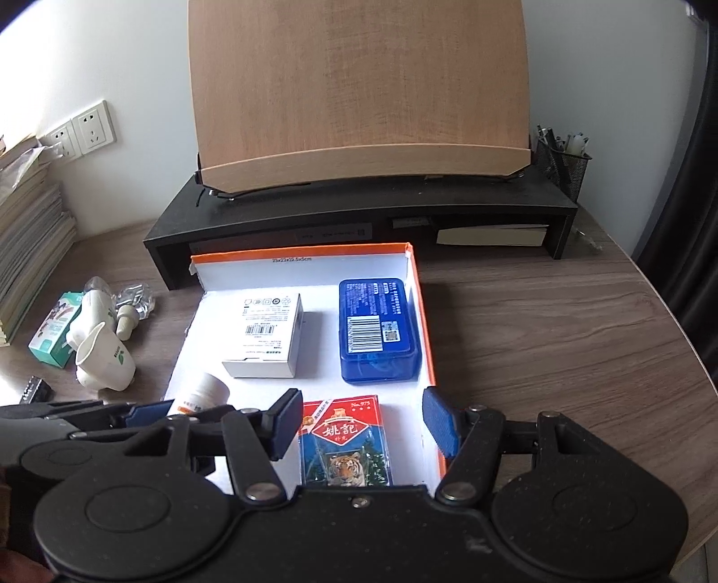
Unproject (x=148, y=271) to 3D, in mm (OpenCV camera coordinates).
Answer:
(-296, -62, 401)

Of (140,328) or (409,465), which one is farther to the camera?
(140,328)

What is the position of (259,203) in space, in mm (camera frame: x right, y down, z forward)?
(-108, -120, 337)

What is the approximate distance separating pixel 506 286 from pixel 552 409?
0.148 m

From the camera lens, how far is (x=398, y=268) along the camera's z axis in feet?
1.070

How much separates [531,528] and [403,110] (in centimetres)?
37.6

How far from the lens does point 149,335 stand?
0.318 metres

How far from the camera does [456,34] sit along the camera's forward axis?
26.3 cm

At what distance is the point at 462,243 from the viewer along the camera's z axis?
14.74 inches

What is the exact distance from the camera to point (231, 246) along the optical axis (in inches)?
13.16

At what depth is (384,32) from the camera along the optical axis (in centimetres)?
26.5

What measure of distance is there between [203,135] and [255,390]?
0.946ft

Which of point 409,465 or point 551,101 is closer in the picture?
point 409,465

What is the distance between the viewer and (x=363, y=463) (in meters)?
0.202

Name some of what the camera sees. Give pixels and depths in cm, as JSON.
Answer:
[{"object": "pen holder", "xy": [563, 162], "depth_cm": 40.3}, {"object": "blue plastic case", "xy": [377, 332], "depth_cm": 25.9}, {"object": "black riser", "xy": [359, 197], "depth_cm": 32.9}, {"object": "white carton", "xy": [265, 332], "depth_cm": 27.4}]

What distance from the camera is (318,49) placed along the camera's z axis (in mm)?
273

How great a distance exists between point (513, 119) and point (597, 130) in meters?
0.295

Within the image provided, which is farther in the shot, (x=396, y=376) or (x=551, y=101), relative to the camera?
(x=551, y=101)
